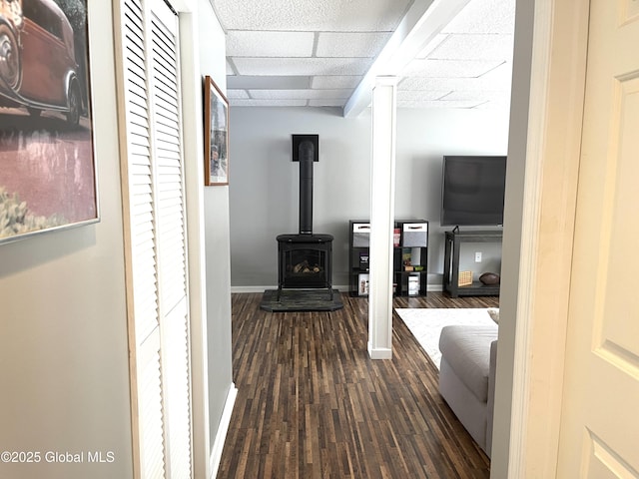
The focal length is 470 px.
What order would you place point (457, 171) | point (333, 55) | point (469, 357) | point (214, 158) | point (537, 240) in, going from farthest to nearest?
point (457, 171)
point (333, 55)
point (469, 357)
point (214, 158)
point (537, 240)

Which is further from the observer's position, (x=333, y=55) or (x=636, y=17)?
(x=333, y=55)

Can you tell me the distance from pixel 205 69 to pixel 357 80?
90.6 inches

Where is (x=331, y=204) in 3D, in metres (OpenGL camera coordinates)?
(0.17, 0.47, -6.21)

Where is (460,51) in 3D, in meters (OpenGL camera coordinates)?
(1.00, 1.33, -3.28)

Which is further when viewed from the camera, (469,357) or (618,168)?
(469,357)

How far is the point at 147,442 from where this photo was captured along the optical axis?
1.37 meters

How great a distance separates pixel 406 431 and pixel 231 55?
283cm

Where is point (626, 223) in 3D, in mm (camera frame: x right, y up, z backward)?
(680, 37, -1031)

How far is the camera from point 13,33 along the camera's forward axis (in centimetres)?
61

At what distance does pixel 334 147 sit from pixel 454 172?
158cm

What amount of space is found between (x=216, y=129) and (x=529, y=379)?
1.82 meters

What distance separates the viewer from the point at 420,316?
16.9ft

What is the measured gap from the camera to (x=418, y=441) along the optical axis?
2672mm

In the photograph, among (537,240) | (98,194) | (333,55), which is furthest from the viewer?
(333,55)

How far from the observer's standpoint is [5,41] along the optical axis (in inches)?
23.4

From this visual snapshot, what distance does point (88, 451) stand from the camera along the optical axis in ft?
2.98

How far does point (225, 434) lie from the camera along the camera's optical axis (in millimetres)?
2689

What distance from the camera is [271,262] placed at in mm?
6254

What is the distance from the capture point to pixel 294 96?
518 cm

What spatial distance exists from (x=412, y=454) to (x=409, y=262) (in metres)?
3.75

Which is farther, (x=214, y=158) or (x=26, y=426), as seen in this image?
(x=214, y=158)

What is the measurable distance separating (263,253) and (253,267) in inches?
9.1
